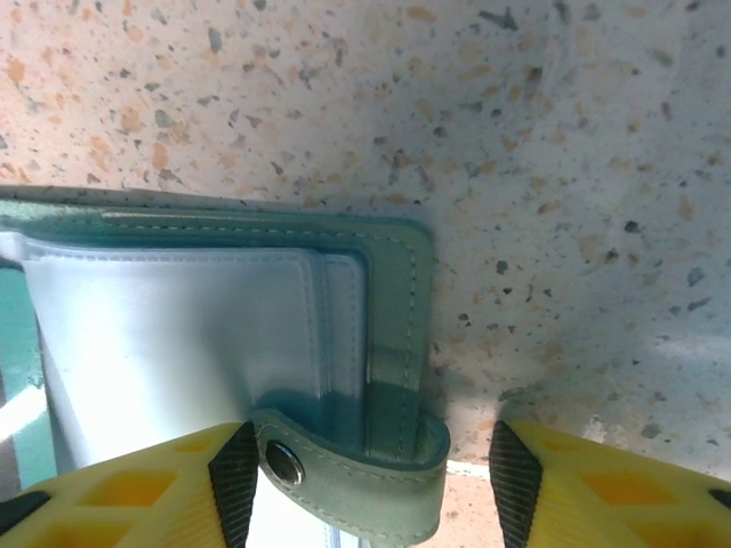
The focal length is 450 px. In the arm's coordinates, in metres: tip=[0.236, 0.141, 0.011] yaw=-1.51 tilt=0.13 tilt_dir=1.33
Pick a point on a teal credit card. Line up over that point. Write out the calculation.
Teal credit card: pixel (26, 442)
Going straight down, the gripper lands at: (373, 444)
Offset right in the picture ≈ -0.082 m
Offset up in the picture ≈ -0.007 m
Picture right, in the arm's axes = (cos(yaw), sin(yaw)) = (cos(-1.51), sin(-1.51)) = (0.061, -0.998)
Picture up, in the arm's axes = (-sin(yaw), cos(yaw)) = (0.998, 0.061)
Move = offset right × picture right + offset up × picture up = -0.082 × (0.061, -0.998) + (-0.007) × (0.998, 0.061) = (-0.012, 0.081) m
Goal = tip + move = (0.236, 0.141) + (-0.012, 0.081) = (0.224, 0.222) m
Distance to move = √((-0.012)² + 0.081²) = 0.082 m
Lined up before moving (within 0.02 m)? 0.082 ≥ 0.02, so no
